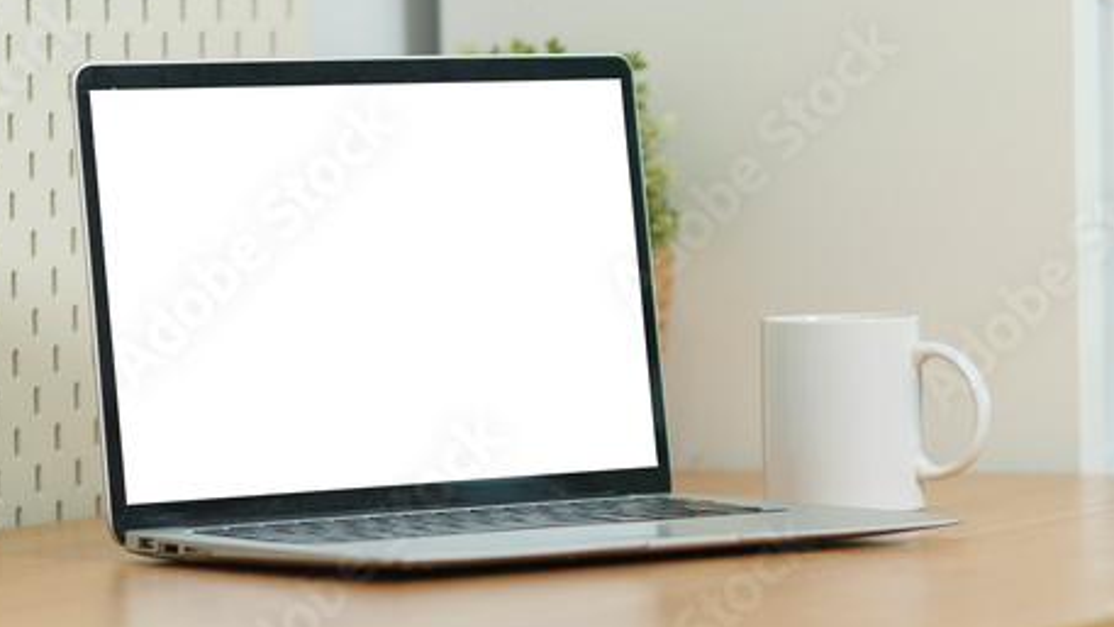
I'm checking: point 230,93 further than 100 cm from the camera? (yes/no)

yes

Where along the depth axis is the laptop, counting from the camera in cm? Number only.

207

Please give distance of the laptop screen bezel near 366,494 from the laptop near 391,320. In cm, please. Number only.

10

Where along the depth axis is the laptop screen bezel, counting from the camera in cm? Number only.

202

